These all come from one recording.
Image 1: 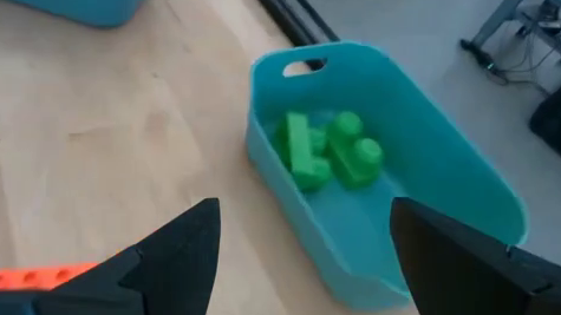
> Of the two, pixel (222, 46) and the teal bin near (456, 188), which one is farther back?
The farther one is pixel (222, 46).
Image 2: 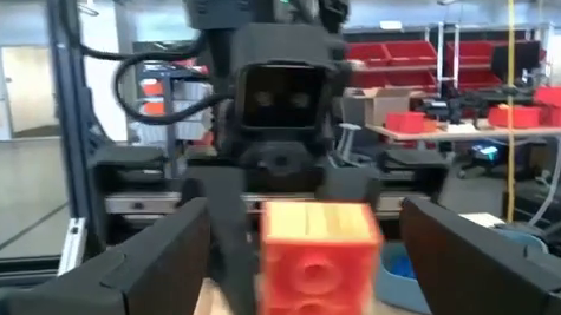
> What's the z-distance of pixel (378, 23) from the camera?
4224 mm from the camera.
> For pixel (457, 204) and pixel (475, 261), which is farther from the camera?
Pixel (457, 204) is further.
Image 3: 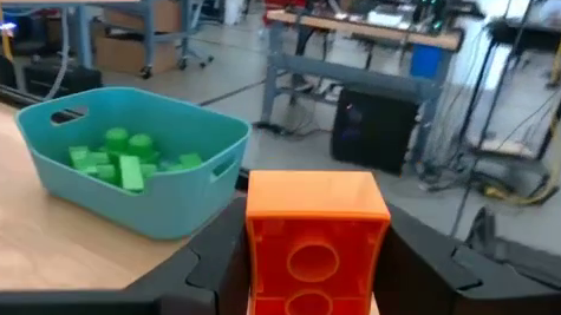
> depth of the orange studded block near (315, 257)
Roughly 87 mm from the viewpoint.
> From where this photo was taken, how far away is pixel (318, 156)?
The depth is 2454 mm.
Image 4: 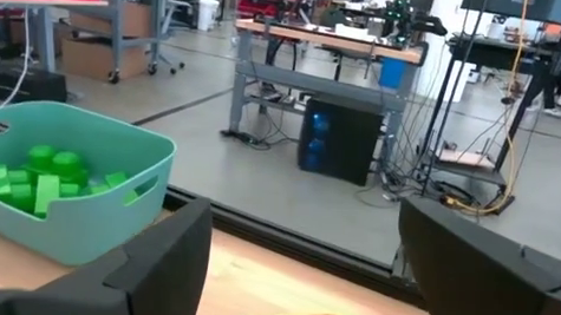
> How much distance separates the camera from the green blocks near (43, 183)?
It's roughly 348 mm from the lens.
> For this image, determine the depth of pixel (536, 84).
2244 mm from the camera.
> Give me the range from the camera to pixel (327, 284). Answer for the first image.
Maybe 267 mm.
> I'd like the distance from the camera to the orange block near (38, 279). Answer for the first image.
It's 204 mm away.
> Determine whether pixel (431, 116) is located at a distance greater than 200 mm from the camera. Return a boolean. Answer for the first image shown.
true
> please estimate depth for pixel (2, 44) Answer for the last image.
Approximately 3391 mm.
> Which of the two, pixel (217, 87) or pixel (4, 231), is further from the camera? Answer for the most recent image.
Pixel (217, 87) is farther.
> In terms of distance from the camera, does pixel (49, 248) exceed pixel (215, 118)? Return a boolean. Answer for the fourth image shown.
false
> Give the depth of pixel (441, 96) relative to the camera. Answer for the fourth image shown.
About 2573 mm from the camera.
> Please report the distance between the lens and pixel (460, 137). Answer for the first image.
Somewhere near 296 mm.
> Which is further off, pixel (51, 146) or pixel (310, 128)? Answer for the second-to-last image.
Pixel (310, 128), by depth.
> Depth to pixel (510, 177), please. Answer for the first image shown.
Looks like 1723 mm.
